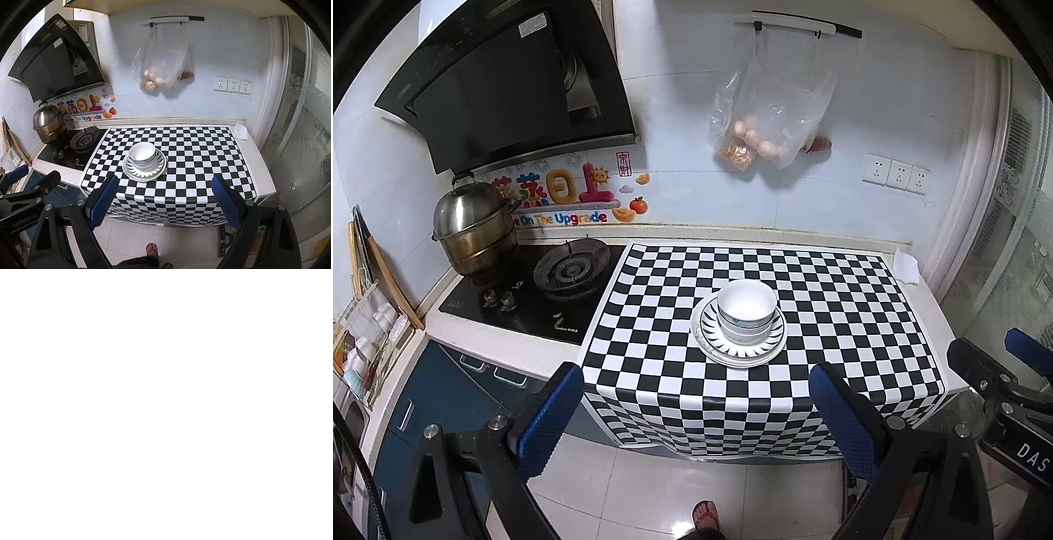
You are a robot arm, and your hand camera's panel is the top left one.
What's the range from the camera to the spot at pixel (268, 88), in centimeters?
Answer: Approx. 52.6 cm
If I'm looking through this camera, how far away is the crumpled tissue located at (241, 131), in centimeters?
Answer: Approx. 73.1 cm
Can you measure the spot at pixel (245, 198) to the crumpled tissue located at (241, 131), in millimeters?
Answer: Approx. 454 mm
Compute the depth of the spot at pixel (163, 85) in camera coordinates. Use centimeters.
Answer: Approx. 66.5 cm
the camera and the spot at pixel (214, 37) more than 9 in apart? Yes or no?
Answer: Yes
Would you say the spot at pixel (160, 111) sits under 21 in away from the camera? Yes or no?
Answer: No
